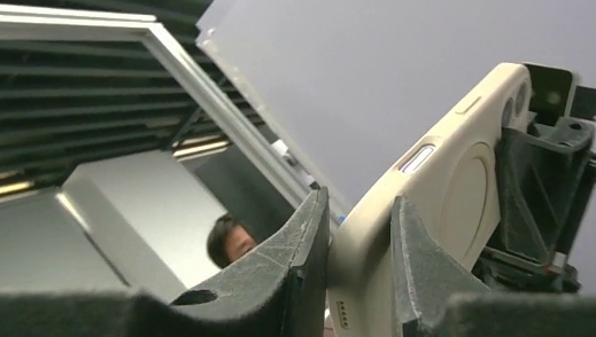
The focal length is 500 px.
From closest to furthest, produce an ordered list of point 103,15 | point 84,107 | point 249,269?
1. point 249,269
2. point 103,15
3. point 84,107

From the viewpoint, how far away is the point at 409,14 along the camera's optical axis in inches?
28.15

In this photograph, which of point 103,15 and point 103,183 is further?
point 103,183

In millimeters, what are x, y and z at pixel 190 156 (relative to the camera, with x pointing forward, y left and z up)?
(4384, 879, 108)

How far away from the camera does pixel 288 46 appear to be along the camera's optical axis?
839mm

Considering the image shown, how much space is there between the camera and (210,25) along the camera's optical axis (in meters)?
0.920

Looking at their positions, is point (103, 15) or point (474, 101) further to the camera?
point (103, 15)

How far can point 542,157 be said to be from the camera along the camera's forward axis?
0.239 metres

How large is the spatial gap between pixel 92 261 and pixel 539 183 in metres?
3.649

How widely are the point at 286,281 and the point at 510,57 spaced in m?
0.659

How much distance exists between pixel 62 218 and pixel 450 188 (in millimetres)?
3818

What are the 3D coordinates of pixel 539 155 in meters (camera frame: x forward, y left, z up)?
(0.233, -0.120, 0.006)

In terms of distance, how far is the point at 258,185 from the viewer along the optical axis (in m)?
1.013

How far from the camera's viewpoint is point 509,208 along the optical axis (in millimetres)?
221

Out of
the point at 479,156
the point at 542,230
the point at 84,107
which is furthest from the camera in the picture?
the point at 84,107

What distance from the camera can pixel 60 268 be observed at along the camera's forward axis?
132.53 inches

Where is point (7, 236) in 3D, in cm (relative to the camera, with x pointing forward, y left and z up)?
(330.6, 170.4, -39.9)

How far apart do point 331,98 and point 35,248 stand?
308.8 cm

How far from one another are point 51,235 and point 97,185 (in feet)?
1.331

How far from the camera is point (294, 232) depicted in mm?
108

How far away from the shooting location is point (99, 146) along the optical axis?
3710 mm

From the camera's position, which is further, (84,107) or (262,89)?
(84,107)

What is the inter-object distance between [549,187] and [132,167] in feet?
12.758
